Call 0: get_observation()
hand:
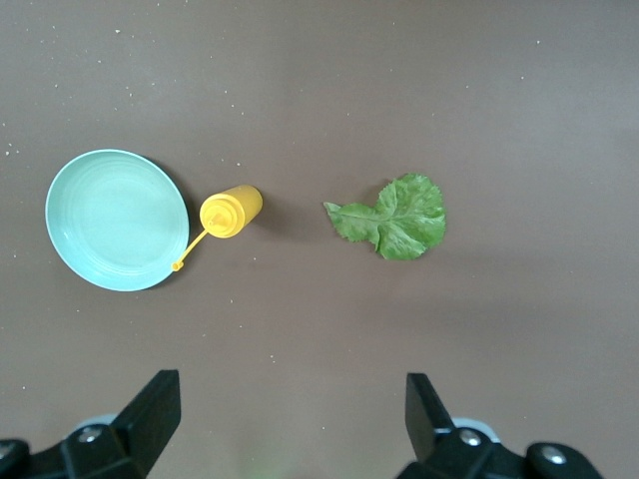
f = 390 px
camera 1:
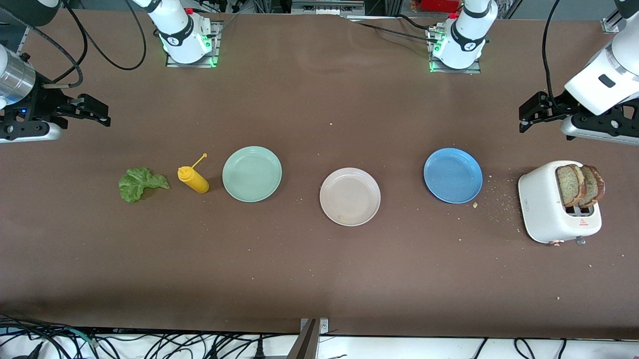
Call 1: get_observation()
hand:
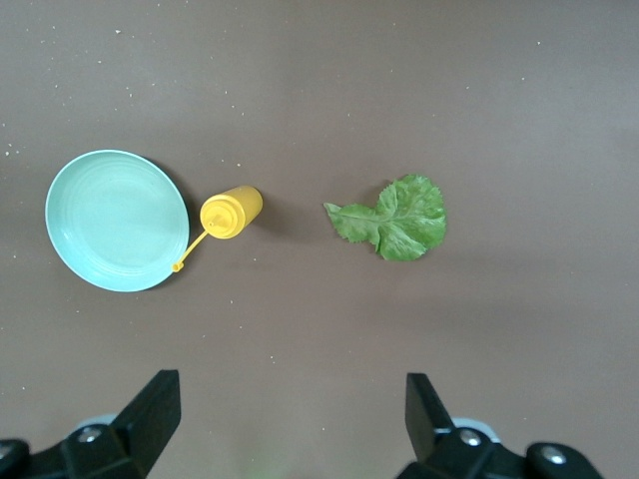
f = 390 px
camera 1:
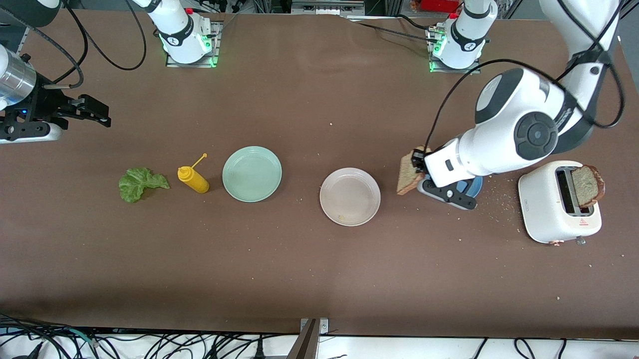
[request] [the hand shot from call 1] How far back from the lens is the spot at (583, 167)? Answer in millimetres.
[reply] 524 mm
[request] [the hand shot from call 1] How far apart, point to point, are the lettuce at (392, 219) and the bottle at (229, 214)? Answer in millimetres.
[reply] 238 mm
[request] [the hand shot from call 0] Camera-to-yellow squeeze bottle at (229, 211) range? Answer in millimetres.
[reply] 396 mm
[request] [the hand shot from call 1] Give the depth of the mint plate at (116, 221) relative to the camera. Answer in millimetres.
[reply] 546 mm
